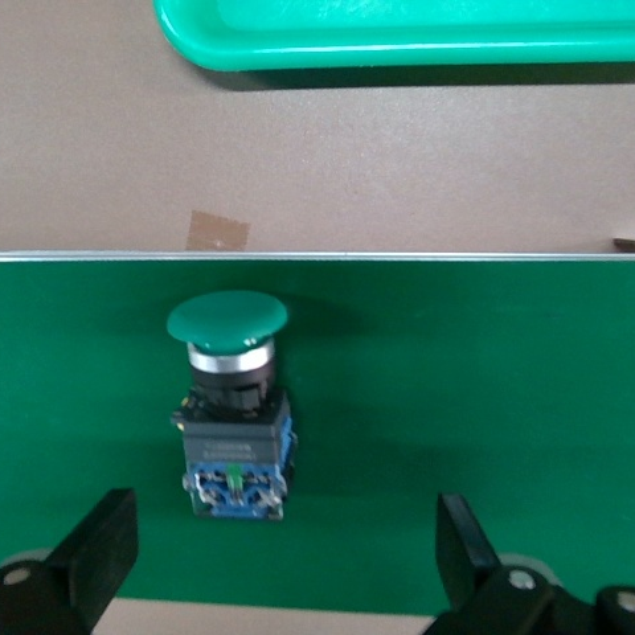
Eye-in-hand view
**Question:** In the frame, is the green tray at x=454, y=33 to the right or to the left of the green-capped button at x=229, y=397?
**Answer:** right

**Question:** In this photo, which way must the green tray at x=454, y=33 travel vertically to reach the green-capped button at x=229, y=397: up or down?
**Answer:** down

